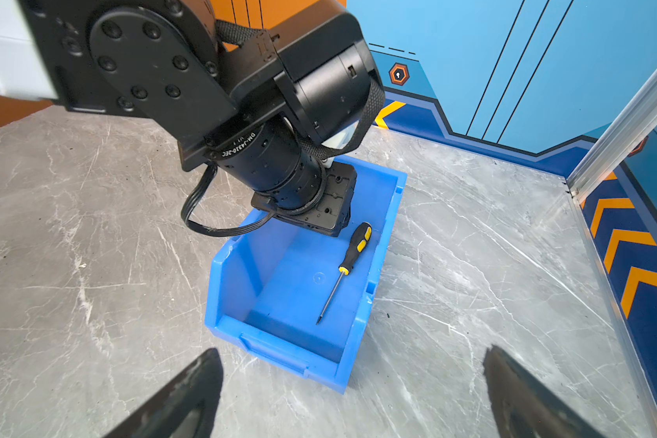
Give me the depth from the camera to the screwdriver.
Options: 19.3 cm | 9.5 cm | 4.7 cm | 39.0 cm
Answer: 39.0 cm
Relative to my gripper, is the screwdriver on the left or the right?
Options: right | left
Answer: right
